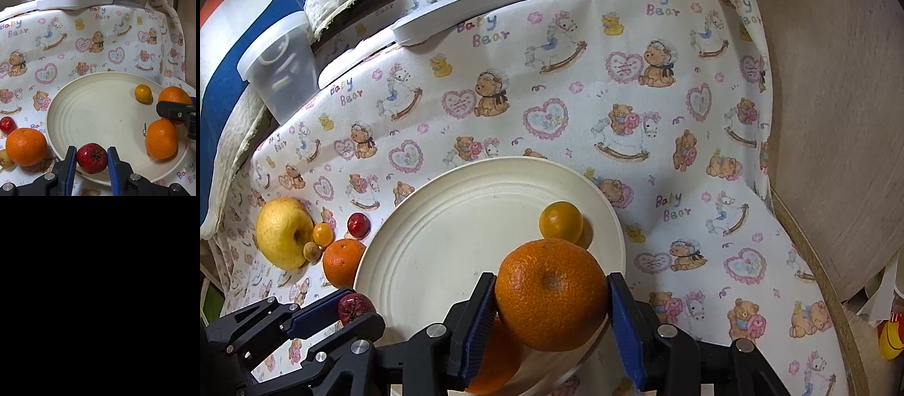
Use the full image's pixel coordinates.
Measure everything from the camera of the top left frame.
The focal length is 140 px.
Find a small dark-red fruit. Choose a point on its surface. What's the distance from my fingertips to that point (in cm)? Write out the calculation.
Where the fingertips would meet: at (90, 150), depth: about 13.1 cm
Small dark-red fruit: at (92, 158), depth: about 10.4 cm
Ahead = object depth - fingertip depth = 10.4 - 13.1 = -2.7 cm
Right of the fingertips: about 0.2 cm
Down from the fingertips: about 0.0 cm
Straight-line distance = sqrt(ahead^2 + right^2 + down^2) = sqrt((-2.7)^2 + 0.2^2 + 0.0^2) = 2.7 cm
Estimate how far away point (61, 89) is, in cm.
20.8
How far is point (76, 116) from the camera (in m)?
0.199
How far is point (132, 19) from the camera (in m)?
0.213
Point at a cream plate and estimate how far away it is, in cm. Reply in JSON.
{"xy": [91, 108], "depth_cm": 21.0}
